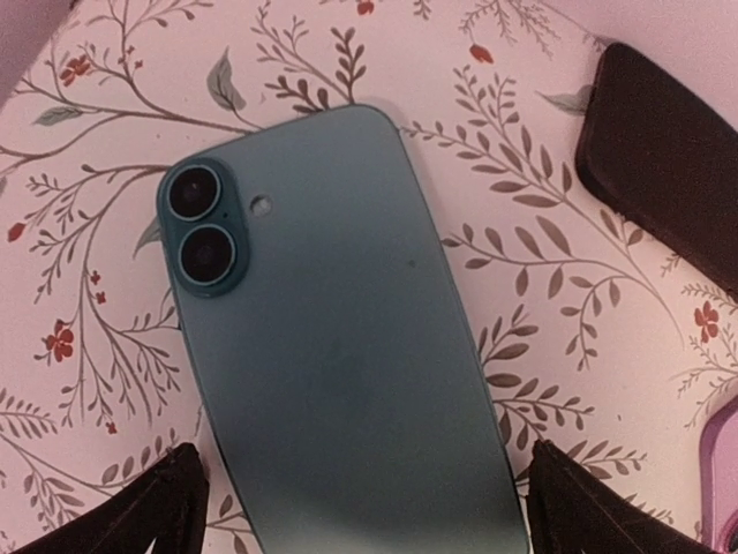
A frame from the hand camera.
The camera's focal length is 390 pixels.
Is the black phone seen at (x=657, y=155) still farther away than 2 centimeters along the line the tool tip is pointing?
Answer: yes
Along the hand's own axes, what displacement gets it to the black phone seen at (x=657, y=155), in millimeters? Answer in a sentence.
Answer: It's 101 millimeters to the right, 78 millimeters up and 51 millimeters forward.
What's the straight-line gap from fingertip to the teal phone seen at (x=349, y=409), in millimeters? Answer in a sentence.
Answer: The teal phone seen at (x=349, y=409) lies roughly 18 millimeters from the fingertips.
